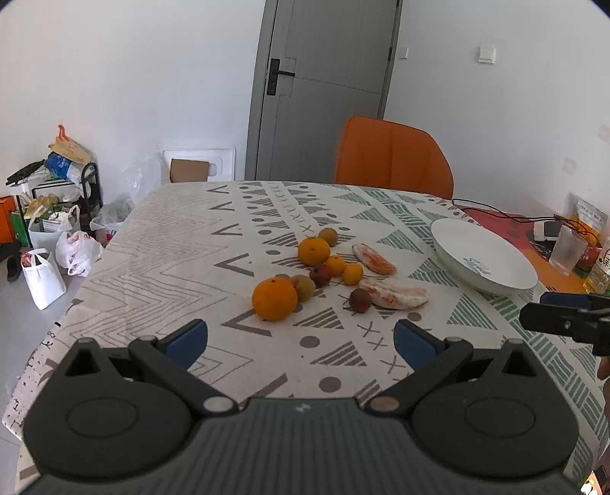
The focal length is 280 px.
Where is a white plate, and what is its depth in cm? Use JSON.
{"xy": [481, 258], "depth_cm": 42.3}
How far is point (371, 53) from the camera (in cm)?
147.4
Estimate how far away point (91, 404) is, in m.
0.047
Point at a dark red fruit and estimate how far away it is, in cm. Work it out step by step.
Position in the image: (361, 301)
Edge pixels: (351, 292), (368, 309)
Apparent span = sqrt((368 - 351)^2 + (309 - 292)^2) = 24 px
Physical span ≈ 2.5 cm
Distance from the camera = focal length * physical span / apparent span = 280 * 2.5 / 24 = 29.2 cm
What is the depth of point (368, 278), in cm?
32.6
